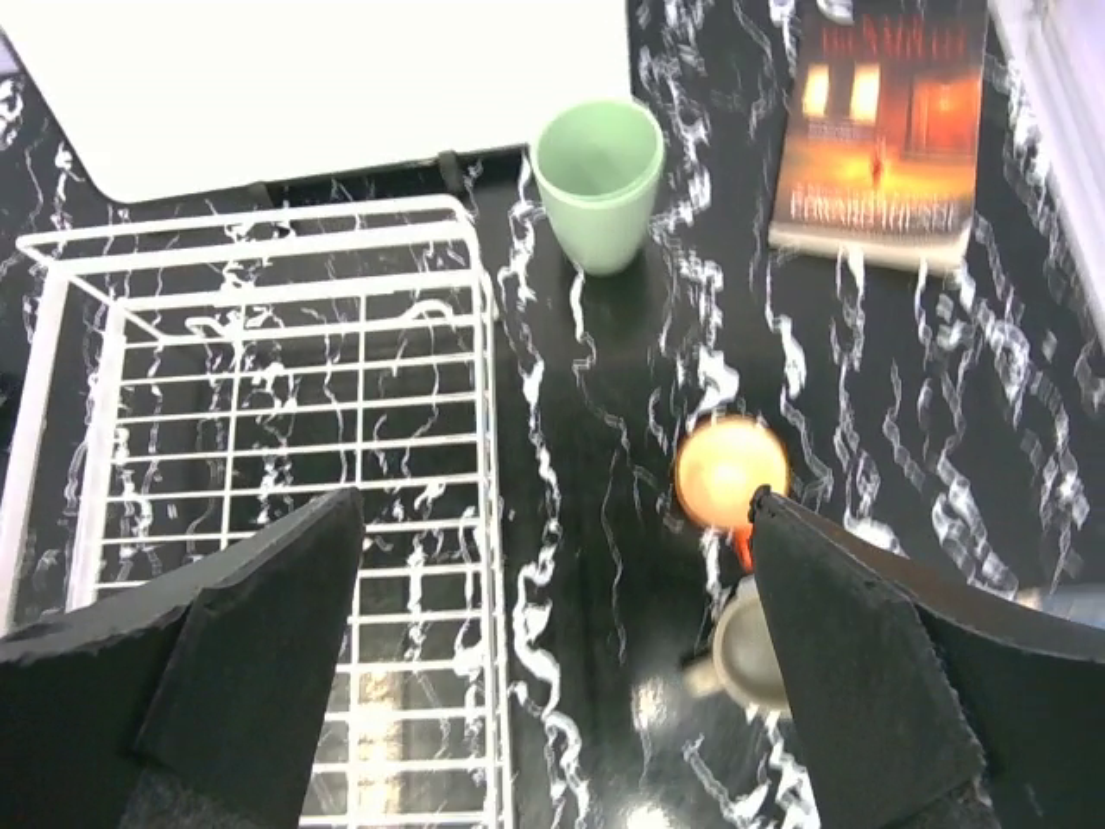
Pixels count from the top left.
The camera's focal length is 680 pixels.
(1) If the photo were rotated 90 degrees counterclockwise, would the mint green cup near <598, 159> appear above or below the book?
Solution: below
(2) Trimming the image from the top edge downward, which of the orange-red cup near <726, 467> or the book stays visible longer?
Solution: the orange-red cup
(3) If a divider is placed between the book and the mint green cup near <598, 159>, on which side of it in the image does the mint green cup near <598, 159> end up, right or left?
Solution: left
